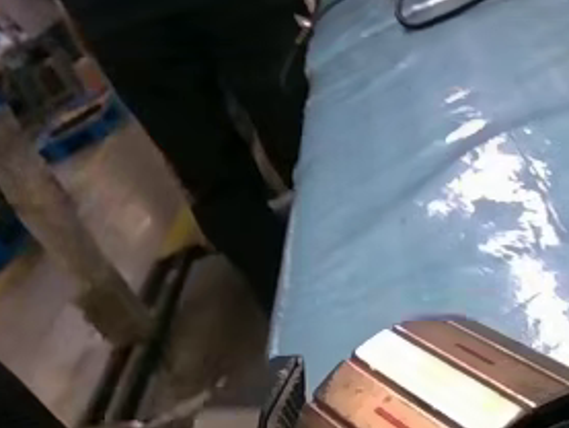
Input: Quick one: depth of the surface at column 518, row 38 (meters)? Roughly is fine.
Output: About 0.58 m
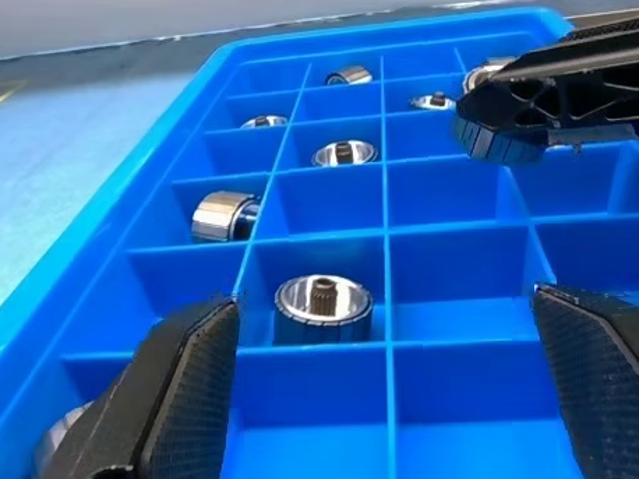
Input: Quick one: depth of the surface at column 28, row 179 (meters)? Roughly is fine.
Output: About 0.39 m
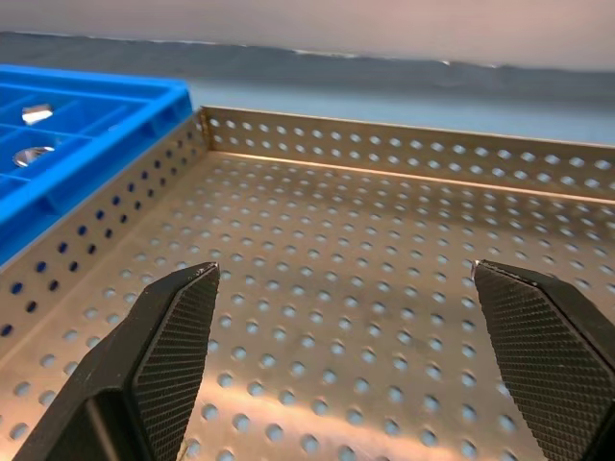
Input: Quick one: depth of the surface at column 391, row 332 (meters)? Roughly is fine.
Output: About 0.21 m
